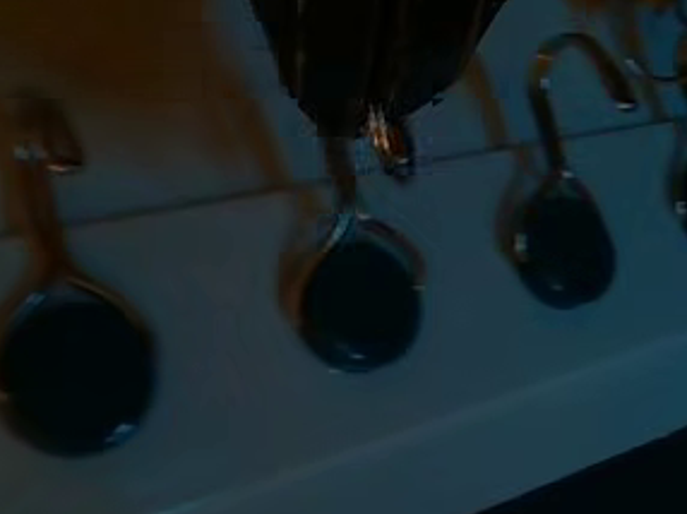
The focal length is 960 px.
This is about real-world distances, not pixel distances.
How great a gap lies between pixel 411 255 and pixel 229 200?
0.030m

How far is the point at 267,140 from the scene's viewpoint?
142 mm

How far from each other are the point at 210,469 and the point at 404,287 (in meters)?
0.040

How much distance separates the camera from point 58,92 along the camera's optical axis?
12.8cm

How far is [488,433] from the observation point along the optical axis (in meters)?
0.150

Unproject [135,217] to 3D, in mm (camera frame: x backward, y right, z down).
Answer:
(-128, -28, -5)

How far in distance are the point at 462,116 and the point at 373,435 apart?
2.26 inches

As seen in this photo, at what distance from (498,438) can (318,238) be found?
0.043m

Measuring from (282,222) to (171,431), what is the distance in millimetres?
34

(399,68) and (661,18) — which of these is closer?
(399,68)

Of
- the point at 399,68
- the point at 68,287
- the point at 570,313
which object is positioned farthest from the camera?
the point at 570,313

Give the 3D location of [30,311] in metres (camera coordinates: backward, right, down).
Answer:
(-0.117, -0.039, 0.007)

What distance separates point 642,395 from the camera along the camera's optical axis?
16.9 cm

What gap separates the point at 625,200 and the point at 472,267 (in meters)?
0.039

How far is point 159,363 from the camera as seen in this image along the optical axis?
125 millimetres

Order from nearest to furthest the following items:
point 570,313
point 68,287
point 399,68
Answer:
1. point 399,68
2. point 68,287
3. point 570,313

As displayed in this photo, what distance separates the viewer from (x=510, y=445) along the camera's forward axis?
0.153 m

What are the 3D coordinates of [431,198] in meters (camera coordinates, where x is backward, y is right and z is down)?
(-0.154, 0.014, -0.010)

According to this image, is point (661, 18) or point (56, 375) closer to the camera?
point (56, 375)

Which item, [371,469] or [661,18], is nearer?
[371,469]

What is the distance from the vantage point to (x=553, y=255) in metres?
0.161

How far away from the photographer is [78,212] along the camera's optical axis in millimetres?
125

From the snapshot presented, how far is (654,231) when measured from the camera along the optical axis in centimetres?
17.8
